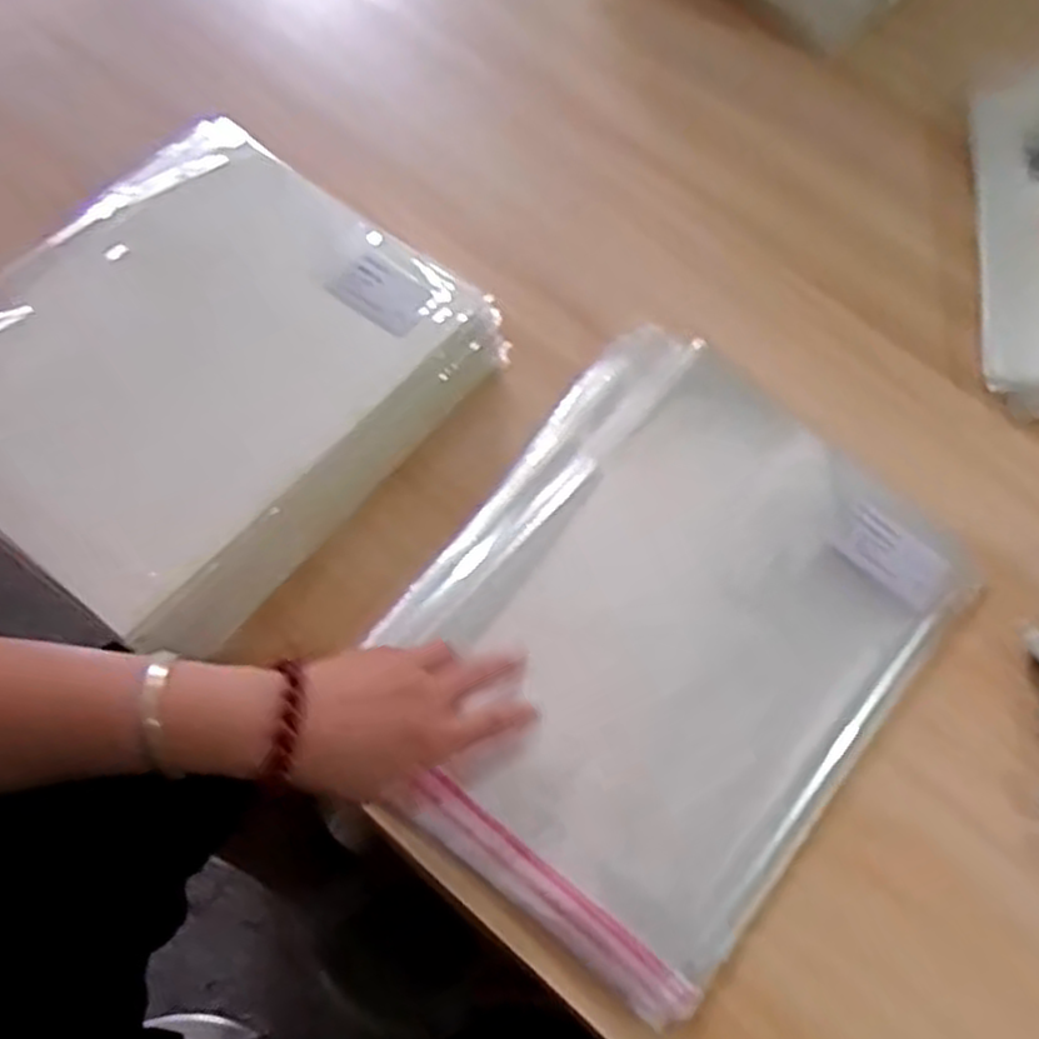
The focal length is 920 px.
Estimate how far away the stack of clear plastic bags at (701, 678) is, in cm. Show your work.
Edge pixels: (840, 451), (492, 887)
True span ≈ 32.8 cm
Span in pixels = √((840 - 492)² + (887 - 451)²) = 558 px
Distance = focal length · true span / span in pixels = 920 · 32.8 / 558 = 54.1 cm
